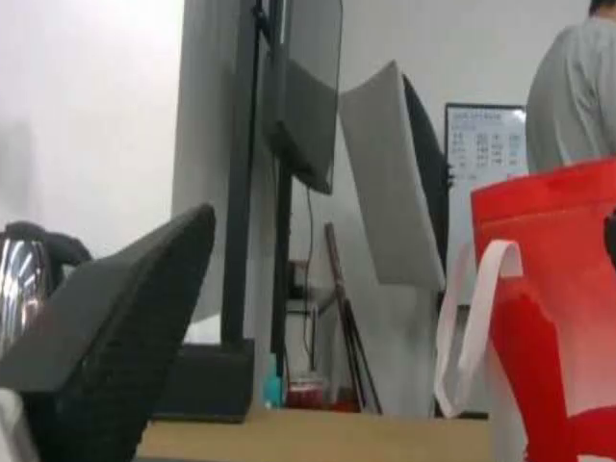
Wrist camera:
**Question:** Guess how far the spot at [471, 30] is from the lens. (Unit: meters) Digits only.
**Answer:** 3.10

**Question:** From the camera, how far is the bag at [570, 308]? (Unit: meters) Digits only.
**Answer:** 0.31

**Question:** Give me the difference in range between the spot at [209, 60] and the spot at [3, 245], the first being farther. (Unit: meters) Digits only.
**Answer:** 0.25

**Question:** Let me know the depth of the spot at [223, 72]. (Unit: meters) Digits only.
**Answer:** 1.18

**Question:** Find the depth of the spot at [405, 298]. (Unit: meters) Digits only.
**Answer:** 3.12

**Question:** From where this photo was taken, how far away is the spot at [338, 248]? (Unit: meters) Digits only.
**Answer:** 3.19

**Question:** Compute the depth of the spot at [422, 49] in camera coordinates. (Unit: meters) Digits only.
**Answer:** 3.16

